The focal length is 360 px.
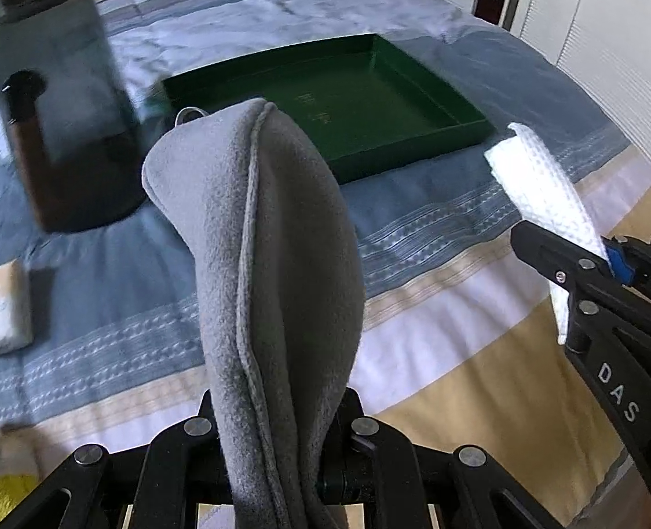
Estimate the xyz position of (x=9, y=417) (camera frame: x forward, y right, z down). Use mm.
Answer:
(176, -237, 118)

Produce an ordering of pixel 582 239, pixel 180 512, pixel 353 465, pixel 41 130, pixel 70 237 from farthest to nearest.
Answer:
1. pixel 70 237
2. pixel 41 130
3. pixel 582 239
4. pixel 353 465
5. pixel 180 512

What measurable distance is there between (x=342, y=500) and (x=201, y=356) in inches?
7.03

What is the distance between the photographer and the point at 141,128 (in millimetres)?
350

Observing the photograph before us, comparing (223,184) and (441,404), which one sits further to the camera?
(441,404)

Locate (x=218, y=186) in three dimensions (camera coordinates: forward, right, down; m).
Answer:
(0.088, -0.027, -0.020)

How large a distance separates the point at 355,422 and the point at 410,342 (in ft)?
0.565

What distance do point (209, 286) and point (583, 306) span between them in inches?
4.53

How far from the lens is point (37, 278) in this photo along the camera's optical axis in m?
0.238

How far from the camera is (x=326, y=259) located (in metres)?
0.094

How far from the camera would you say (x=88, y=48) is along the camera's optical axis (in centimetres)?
17.5

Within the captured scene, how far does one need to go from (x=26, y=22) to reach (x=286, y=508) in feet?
0.899

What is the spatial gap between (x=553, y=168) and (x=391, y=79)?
0.364 meters

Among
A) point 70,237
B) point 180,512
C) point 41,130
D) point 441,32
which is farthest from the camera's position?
point 441,32

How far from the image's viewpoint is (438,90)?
38.2 centimetres

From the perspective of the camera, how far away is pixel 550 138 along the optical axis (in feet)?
1.285

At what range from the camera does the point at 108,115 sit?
22.3 centimetres

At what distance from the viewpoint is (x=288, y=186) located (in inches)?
3.78

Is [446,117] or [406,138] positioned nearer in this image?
[406,138]

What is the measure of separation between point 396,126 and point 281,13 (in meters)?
0.362

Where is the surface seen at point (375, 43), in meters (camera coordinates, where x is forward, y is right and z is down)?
(0.436, 0.079, -0.309)

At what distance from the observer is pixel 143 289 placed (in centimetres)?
24.4

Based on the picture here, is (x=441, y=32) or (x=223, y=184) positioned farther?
(x=441, y=32)
